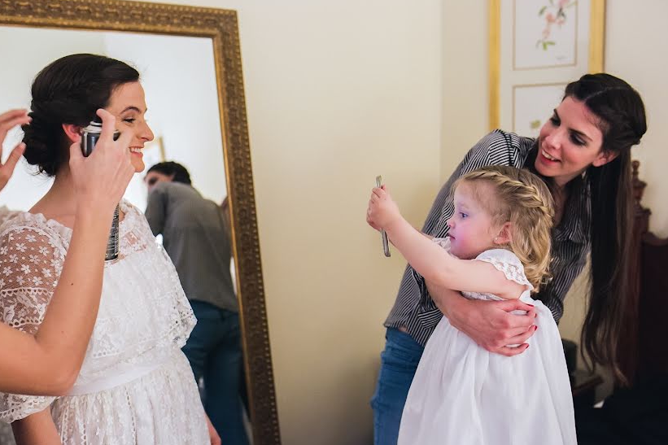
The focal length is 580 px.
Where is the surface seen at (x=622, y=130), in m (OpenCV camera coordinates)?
(0.69, -0.22, 1.40)

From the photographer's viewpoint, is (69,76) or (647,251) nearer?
(69,76)

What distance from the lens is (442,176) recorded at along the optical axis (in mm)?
2487

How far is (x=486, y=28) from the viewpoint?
2.31m

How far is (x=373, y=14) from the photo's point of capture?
2140 millimetres

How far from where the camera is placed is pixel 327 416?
7.26ft

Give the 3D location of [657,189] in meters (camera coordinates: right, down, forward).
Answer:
(1.11, -0.11, 1.99)

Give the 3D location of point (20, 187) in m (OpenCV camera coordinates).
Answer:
(-0.70, -0.08, 1.28)

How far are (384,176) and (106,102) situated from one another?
1290 mm

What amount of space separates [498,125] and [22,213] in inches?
69.9

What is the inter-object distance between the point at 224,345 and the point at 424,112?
4.15 feet

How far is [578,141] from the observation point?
1.39m

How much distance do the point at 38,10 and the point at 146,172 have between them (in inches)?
18.0

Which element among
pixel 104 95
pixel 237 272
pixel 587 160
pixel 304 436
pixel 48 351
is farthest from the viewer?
pixel 304 436

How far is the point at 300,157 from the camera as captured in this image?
2.00 m

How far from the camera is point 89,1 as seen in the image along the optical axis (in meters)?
1.45

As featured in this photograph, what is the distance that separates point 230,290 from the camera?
1.75 meters

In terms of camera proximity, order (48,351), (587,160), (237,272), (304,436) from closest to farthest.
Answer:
(48,351) < (587,160) < (237,272) < (304,436)

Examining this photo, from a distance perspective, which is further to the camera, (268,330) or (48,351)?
(268,330)

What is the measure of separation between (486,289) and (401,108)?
1.24m

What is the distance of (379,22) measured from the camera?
2160mm

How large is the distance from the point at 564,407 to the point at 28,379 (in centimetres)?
105

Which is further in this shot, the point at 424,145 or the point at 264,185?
the point at 424,145
